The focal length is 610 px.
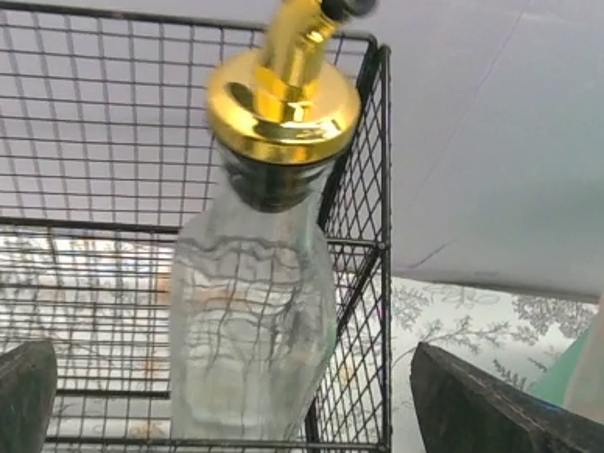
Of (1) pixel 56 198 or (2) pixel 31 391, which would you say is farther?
(1) pixel 56 198

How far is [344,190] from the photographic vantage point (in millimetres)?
333

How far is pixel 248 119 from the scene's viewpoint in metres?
0.14

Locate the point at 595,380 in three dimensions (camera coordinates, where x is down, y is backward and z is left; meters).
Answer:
(0.061, -0.247, -0.115)

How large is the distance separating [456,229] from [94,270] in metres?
0.27

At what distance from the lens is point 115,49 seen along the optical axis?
33.6 cm

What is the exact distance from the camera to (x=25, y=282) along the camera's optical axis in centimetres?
42.7

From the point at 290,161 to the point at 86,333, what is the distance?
0.32 meters

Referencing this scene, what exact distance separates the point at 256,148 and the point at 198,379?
0.356ft

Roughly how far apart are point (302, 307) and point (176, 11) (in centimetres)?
20.7

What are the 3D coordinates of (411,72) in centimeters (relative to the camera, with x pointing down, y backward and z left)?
(-8.4, -35.2, -5.9)

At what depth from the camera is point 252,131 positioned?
13.8 centimetres

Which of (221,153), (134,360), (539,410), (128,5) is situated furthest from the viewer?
(134,360)

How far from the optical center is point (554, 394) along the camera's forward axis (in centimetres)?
32.6

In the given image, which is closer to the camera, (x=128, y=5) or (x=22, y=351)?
(x=22, y=351)

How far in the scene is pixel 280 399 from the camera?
0.721 ft

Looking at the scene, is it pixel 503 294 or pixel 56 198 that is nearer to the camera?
pixel 56 198

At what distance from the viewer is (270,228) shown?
0.17 meters

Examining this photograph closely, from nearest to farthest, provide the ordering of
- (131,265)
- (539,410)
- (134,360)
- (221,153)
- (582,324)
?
(539,410) < (221,153) < (134,360) < (131,265) < (582,324)

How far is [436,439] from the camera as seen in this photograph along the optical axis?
0.13 metres

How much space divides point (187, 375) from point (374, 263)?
98 millimetres

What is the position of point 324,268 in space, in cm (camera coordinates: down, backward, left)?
(1.3, -19.0, -0.7)

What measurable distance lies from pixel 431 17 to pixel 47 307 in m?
0.31
